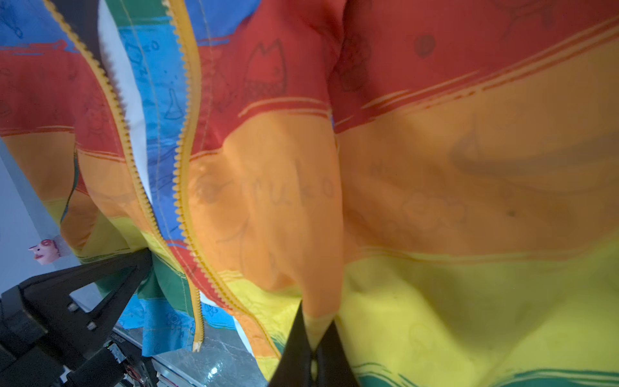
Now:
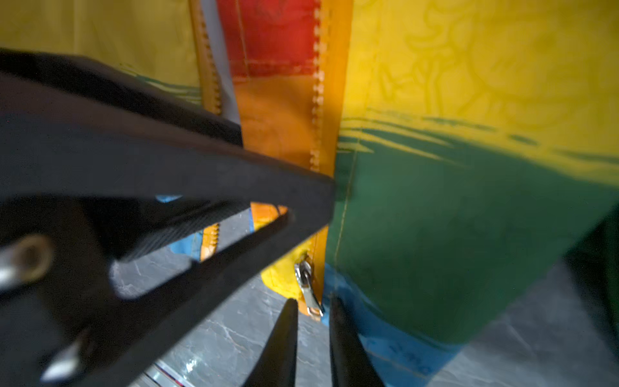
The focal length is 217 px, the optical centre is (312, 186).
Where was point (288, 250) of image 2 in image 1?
moved
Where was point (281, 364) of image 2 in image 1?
on the gripper
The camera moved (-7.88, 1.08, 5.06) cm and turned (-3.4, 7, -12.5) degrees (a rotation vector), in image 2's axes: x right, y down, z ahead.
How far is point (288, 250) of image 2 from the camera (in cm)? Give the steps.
In image 1: it moved, so can't triangulate
Depth ≈ 7.5 cm
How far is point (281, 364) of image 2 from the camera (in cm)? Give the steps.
In image 1: it moves with the camera, so can't triangulate
Depth ≈ 6.1 cm
